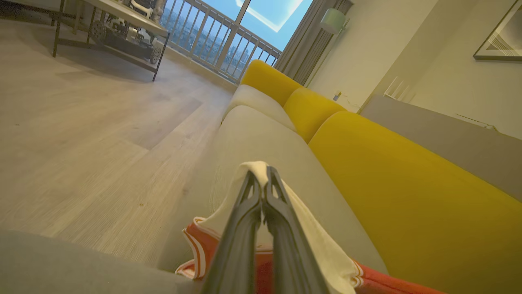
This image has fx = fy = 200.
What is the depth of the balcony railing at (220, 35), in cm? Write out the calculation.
Real span ≈ 84.6 cm
Edges: (203, 65), (230, 18)
Span in pixels = √((230 − 203)² + (65 − 18)²) = 54 px
Distance from the camera = focal length × real span / span in pixels = 200 × 84.6 / 54 = 313.3 cm
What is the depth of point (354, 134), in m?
1.030
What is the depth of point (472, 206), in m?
0.479
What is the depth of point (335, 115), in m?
1.324
